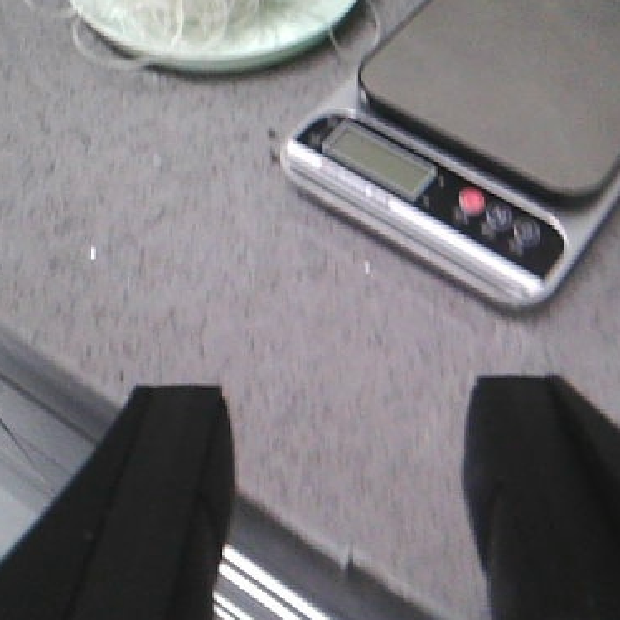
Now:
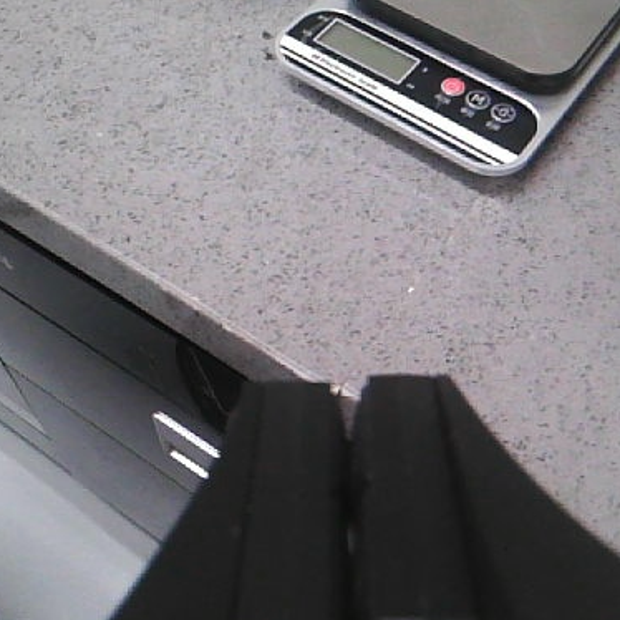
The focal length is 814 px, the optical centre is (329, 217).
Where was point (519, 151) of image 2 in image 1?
[545, 275]
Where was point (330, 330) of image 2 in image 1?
[339, 483]
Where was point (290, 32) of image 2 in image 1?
[297, 137]
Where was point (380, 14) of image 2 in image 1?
[393, 119]
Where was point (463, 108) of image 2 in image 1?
[483, 229]
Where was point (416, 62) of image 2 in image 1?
[432, 173]
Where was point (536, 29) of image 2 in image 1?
[561, 136]
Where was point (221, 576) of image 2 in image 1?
on the gripper
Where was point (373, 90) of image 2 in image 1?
[386, 205]
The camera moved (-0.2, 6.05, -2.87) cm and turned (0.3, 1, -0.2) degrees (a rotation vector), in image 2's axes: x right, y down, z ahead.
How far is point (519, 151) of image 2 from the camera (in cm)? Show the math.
In image 1: (545, 275)
Lens distortion: small
Corrected for the turn = (545, 275) rotated by (-0.3, -1, 0.2) degrees = (530, 280)
Parallax in y = 280 - 151 = 129 px
Pixels from centre = 280 - 217 = 63 px
Depth = (focal length * move down - pixels from centre * move ahead) / parallax = (814 * 6.05 - 63 * (-2.87)) / 129 = (4924.7 - (-180.81)) / 129 = 5105.51 / 129 = 39.6 cm
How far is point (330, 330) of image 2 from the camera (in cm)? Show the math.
In image 1: (339, 483)
Lens distortion: small
Corrected for the turn = (339, 483) rotated by (-0.3, -1, 0.2) degrees = (324, 488)
Parallax in y = 488 - 330 = 158 px
Pixels from centre = 488 - 217 = 271 px
Depth = (focal length * move down - pixels from centre * move ahead) / parallax = (814 * 6.05 - 271 * (-2.87)) / 158 = (4924.7 - (-777.77)) / 158 = 5702.47 / 158 = 36.1 cm
